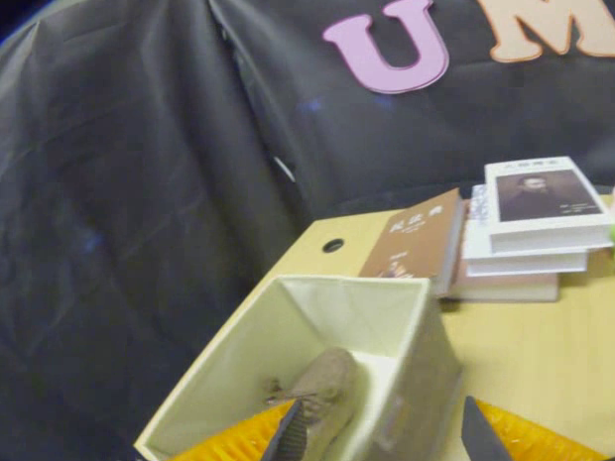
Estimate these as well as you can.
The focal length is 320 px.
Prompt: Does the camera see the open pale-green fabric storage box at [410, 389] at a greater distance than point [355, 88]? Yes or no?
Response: No

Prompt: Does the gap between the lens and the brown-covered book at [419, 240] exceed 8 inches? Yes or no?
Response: Yes

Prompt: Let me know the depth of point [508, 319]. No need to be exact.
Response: I'd estimate 0.34 meters.

